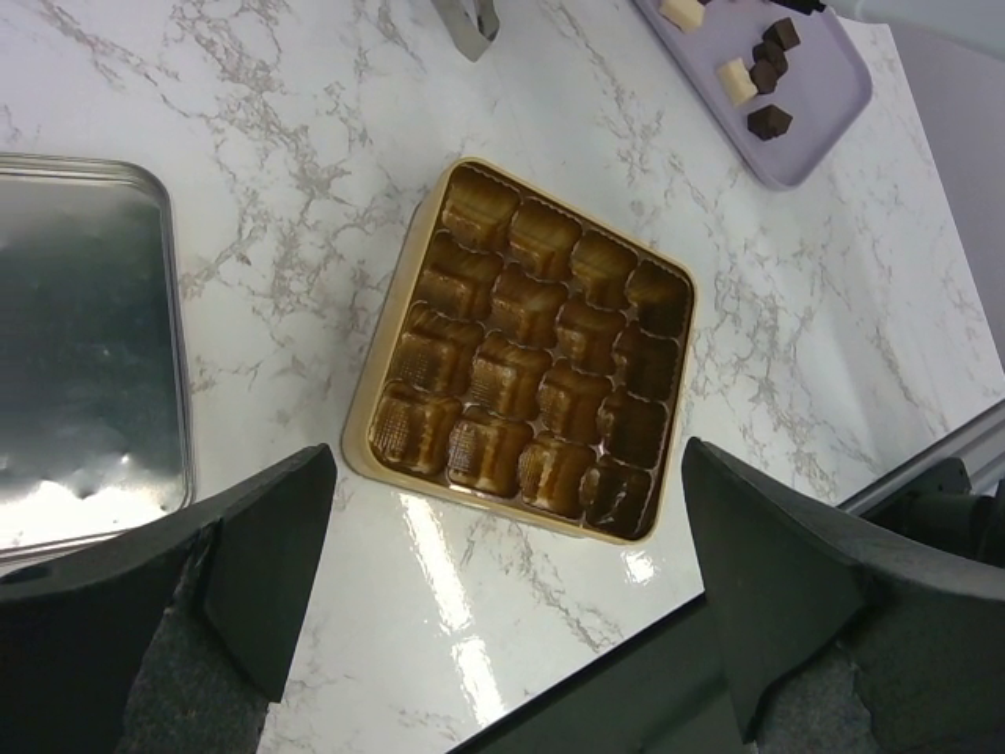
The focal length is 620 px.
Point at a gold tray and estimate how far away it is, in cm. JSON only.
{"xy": [518, 393], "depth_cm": 36.6}
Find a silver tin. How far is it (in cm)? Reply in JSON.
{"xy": [96, 451], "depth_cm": 28.8}
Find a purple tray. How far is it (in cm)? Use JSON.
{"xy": [825, 90], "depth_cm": 58.6}
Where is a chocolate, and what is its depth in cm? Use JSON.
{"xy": [770, 124], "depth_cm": 51.3}
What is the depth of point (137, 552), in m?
0.08
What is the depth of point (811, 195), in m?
0.56
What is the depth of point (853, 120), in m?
0.59
